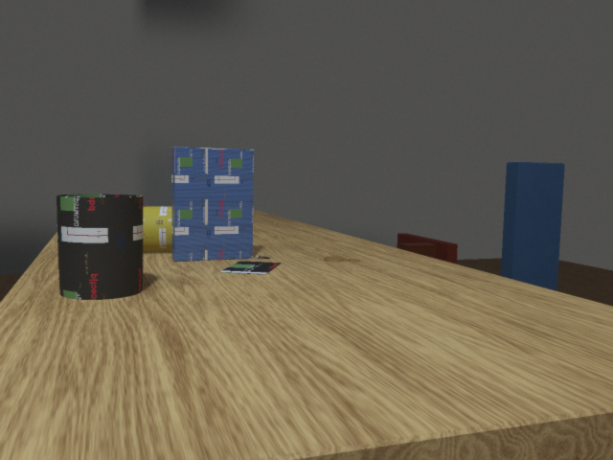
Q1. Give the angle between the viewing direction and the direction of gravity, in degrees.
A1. 85

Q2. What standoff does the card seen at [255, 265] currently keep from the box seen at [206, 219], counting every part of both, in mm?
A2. 20

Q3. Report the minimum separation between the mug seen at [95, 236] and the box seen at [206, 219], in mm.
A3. 122

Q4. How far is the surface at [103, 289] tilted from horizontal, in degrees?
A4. 88

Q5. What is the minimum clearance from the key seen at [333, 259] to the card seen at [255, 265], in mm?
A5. 63

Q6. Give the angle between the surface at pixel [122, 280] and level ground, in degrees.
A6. 89

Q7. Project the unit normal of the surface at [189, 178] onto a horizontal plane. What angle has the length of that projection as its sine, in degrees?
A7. 90

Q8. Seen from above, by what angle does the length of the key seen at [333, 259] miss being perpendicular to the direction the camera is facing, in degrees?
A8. 11

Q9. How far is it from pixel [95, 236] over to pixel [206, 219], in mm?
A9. 245

